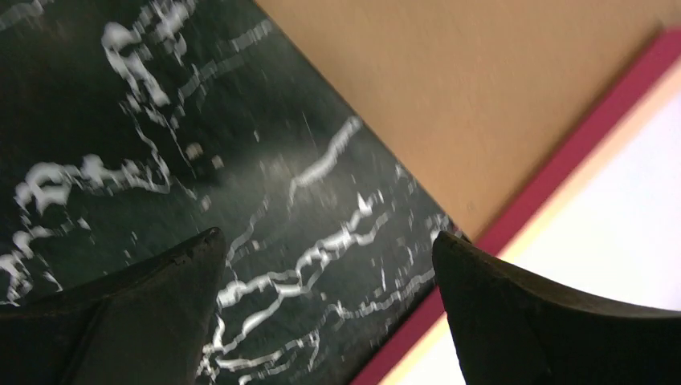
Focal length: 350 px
Please estimate how far the surface at (544, 363) lies from the surface at (647, 338). Answer: 2.8 centimeters.
Please estimate how far the surface at (271, 165) lies from the surface at (662, 65). Answer: 20.3 centimeters.
Please estimate how far the surface at (167, 151) lies from the surface at (284, 48). Answer: 7.0 centimeters.
As seen in the photo, which lies farther from the camera: the surface at (271, 165) or the surface at (544, 363)? Answer: The surface at (271, 165).
Find which of the surface at (647, 338) and the surface at (284, 48) lies farther from the camera. Answer: The surface at (284, 48).
please estimate depth for the surface at (229, 111) Answer: 15.6 centimeters.
